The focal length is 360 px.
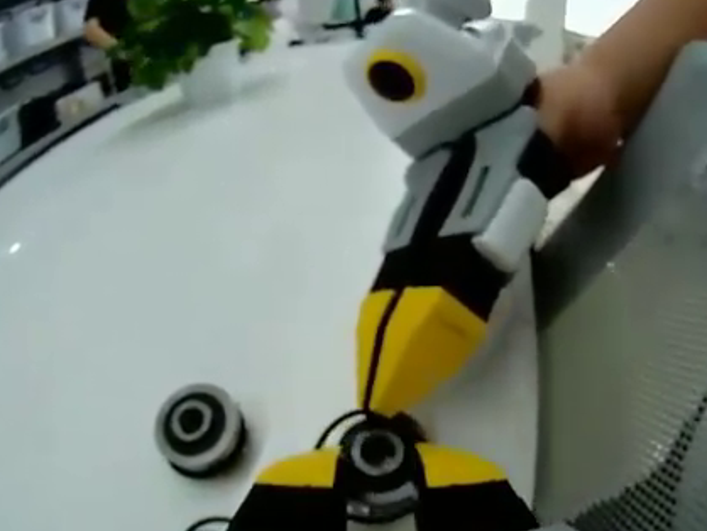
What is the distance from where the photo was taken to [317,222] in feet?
0.899

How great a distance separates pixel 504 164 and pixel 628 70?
0.124m

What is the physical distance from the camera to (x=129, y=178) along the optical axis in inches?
16.00

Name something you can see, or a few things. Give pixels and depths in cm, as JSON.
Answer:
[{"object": "metal wheel", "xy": [378, 459], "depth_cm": 12.3}]

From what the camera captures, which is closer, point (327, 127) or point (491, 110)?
point (491, 110)

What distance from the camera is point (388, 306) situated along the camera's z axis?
0.135 metres

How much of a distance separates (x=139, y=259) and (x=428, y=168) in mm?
236

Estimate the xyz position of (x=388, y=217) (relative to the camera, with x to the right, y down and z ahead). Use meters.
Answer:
(0.026, -0.037, 0.272)

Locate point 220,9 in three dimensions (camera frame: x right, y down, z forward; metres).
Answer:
(-0.260, -0.492, 0.527)

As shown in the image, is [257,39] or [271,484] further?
[257,39]

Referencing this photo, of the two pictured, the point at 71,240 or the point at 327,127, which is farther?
the point at 327,127

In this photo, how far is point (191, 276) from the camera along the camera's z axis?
0.779 feet

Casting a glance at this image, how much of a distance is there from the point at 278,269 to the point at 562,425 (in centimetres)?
20.0

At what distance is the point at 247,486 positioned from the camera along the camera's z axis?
0.129 meters

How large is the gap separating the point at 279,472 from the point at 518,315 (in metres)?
0.157

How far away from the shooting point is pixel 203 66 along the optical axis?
2.022 feet

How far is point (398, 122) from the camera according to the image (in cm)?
16.2

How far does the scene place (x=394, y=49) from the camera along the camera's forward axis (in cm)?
13.0
